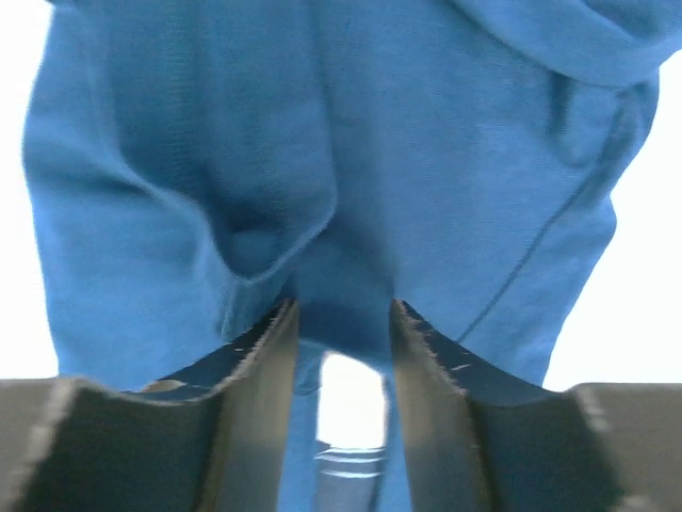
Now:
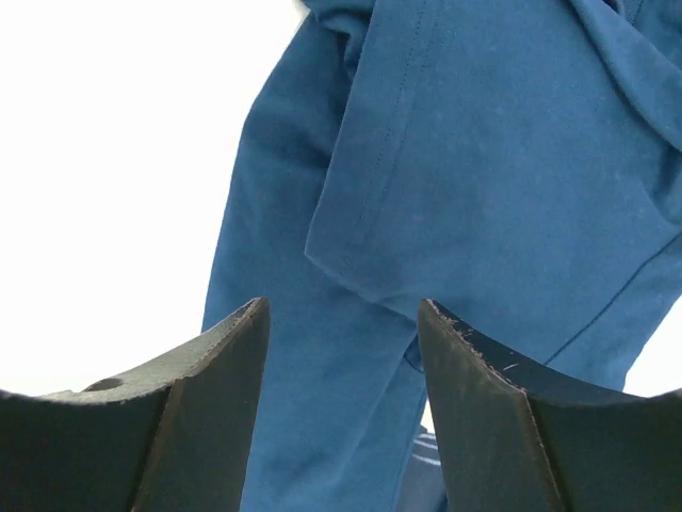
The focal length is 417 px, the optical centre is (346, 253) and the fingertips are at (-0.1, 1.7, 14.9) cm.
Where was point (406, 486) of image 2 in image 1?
[319, 504]
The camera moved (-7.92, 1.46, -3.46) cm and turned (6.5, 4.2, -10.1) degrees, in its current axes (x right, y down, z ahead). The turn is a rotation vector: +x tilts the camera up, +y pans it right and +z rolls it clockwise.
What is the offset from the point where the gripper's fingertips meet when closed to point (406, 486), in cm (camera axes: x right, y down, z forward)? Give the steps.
Same point in image 1: (319, 504)
Lens distortion: small
With the camera's turn undone = (319, 504) rotated by (-6.5, -4.2, 10.1) degrees = (233, 564)
Disparity in x = 233 - 406 = -173 px
Pixels from centre = 233 - 346 = -113 px
Depth = (focal length * move right - pixels from centre * move ahead) / disparity = (417 * (-7.92) - (-113) * (-3.46)) / (-173) = (-3302.64 - 390.98) / (-173) = -3693.62 / (-173) = 21.4 cm
Right of the camera: about 3.1 cm
Down from the camera: about 12.2 cm
From the fingertips = (right, down, depth) - fingertips = (3.1, 12.2, 21.4) - (-0.1, 1.7, 14.9) = (3.2, 10.5, 6.5) cm
Is that point where the fingertips would close? no
